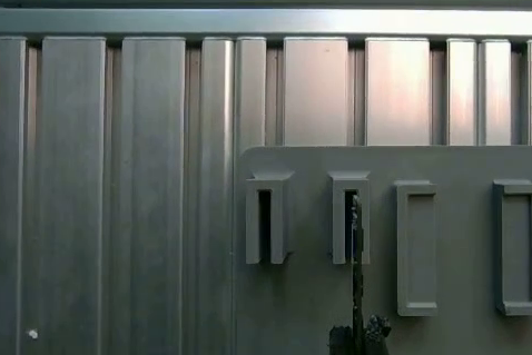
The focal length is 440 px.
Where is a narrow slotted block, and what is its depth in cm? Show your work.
Pixel: (518, 197)
Opposite edges: (519, 180), (519, 315)
Size in the image = 315 - 180 = 135 px
Physical size: about 5.9 cm
Depth = focal length * physical size / size in the image = 440 * 5.9 / 135 = 19.2 cm
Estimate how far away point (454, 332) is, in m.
0.205
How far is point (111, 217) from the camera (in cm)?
21.2
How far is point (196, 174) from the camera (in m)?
0.213
